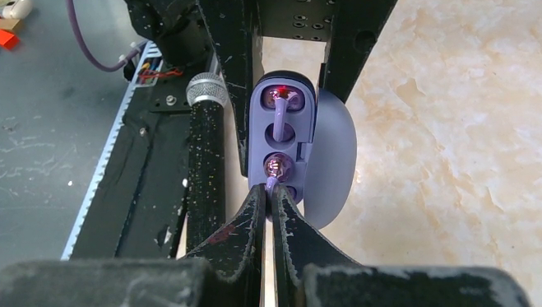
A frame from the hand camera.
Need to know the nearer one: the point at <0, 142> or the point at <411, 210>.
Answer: The point at <411, 210>
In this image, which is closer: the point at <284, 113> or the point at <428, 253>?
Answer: The point at <284, 113>
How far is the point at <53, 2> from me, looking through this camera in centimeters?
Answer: Roughly 67.1 centimeters
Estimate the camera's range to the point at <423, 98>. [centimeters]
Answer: Roughly 39.7 centimeters
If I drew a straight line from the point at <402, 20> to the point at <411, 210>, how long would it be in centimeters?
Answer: Roughly 26.5 centimeters
